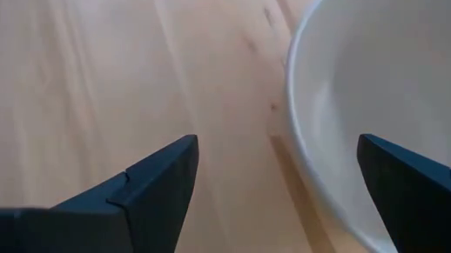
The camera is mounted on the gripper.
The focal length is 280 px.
Operator: Forward gap along the approach axis between gripper tips and the white bowl at (x=400, y=105)? (Unit: m) Answer in JSON.
Robot: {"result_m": 0.055}
Operator: how much do we shift the wrist sideways to center the fingers on the white bowl at (x=400, y=105)
(Unit: m) Answer in JSON. Count right as positive.
Robot: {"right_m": 0.073}
